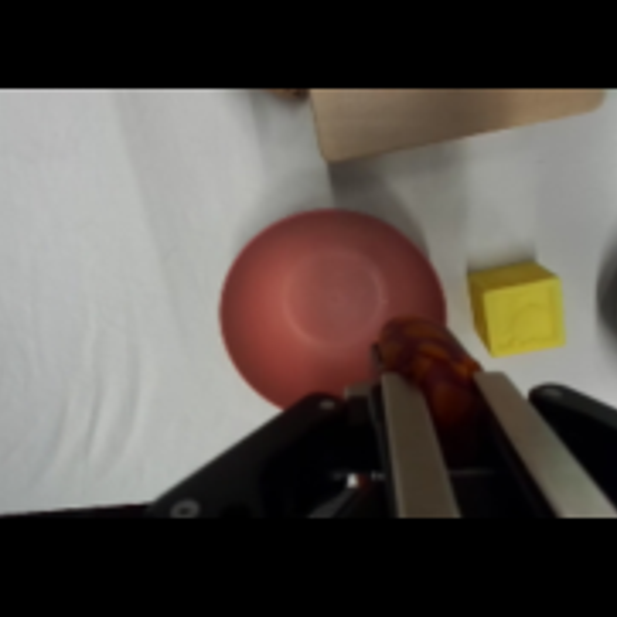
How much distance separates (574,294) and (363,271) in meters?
0.18

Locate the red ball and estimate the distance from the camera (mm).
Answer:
(431, 359), 120 mm

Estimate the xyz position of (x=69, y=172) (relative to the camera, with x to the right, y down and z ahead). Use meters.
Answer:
(-0.204, -0.117, 0.360)

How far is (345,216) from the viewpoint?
301 mm

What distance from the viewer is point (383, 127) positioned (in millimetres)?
223

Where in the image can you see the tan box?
(451, 117)

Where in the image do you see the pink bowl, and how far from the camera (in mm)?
[328,305], 369 mm

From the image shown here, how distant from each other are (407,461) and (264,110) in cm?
31.3

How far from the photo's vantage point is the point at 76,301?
1.314 ft

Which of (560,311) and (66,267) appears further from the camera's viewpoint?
(66,267)

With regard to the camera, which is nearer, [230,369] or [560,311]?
[560,311]

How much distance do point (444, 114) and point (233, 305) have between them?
0.655 feet

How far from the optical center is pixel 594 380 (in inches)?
14.41

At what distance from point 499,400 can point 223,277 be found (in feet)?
1.00

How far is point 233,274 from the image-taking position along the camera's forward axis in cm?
31.0

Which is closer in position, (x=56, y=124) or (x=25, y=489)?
(x=56, y=124)

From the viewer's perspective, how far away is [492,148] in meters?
0.32

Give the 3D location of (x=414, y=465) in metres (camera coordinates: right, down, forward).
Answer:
(0.021, 0.031, 0.080)

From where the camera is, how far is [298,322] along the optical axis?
0.38 metres

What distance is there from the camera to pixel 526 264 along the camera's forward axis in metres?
0.34
